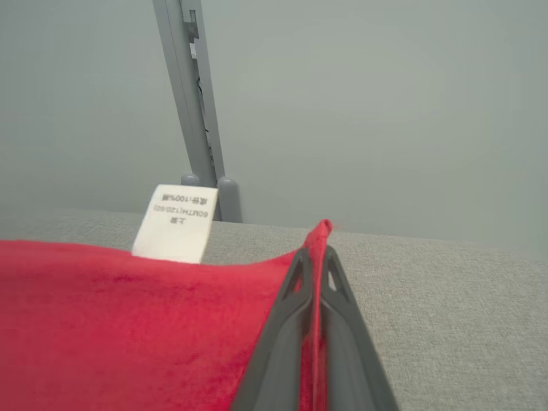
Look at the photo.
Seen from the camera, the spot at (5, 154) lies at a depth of 0.628 m.
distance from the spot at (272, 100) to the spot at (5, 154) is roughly 0.567 m
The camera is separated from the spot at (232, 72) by 0.457 m.
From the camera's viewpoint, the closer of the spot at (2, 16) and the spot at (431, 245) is the spot at (431, 245).
